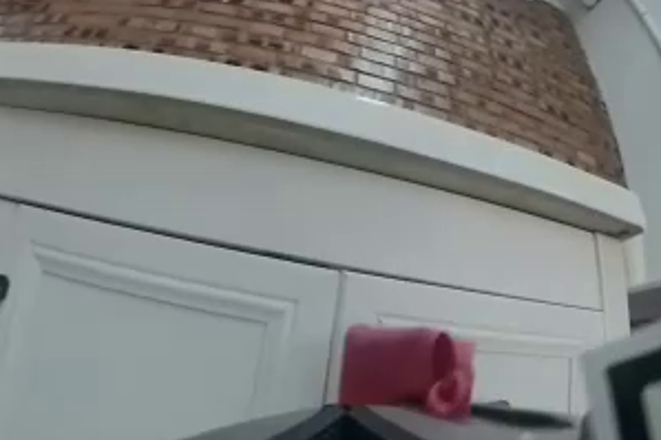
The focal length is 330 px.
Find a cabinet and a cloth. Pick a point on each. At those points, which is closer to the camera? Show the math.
Cabinet: pixel (171, 328), depth ≈ 22.4 cm
Cloth: pixel (407, 370), depth ≈ 17.3 cm
Depths: 17.3 < 22.4
Closer: cloth
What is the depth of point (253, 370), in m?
0.229
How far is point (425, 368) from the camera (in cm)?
16.9
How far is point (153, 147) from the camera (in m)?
0.256
